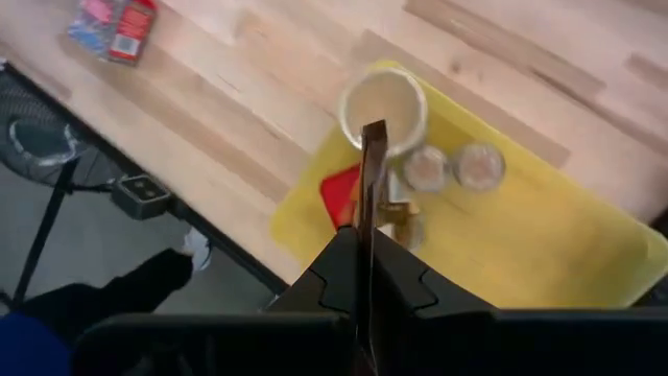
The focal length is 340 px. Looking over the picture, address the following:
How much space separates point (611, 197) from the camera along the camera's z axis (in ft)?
0.943

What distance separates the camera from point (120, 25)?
36.2 cm

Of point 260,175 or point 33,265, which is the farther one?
point 33,265

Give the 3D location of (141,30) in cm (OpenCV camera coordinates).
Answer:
(-21.8, -17.8, 38.6)

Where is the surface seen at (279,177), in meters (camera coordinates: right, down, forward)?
(-0.058, -0.010, 0.376)

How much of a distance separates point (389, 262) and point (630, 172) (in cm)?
31.1

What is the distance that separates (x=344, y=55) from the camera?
1.108 feet

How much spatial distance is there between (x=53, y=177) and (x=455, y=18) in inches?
53.48

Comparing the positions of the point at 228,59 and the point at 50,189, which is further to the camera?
the point at 50,189

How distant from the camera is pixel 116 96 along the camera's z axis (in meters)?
0.427

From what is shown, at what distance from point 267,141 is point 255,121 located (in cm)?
2.6

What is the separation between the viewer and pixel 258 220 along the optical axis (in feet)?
1.279

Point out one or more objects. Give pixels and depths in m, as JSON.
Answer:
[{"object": "paper cup", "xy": [383, 108], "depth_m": 0.225}]

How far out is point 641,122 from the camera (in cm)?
27.5

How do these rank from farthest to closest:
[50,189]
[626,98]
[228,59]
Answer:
[50,189] → [228,59] → [626,98]

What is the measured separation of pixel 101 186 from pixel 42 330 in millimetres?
740

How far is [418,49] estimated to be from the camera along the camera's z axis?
31.7cm

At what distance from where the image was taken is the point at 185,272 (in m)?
1.286
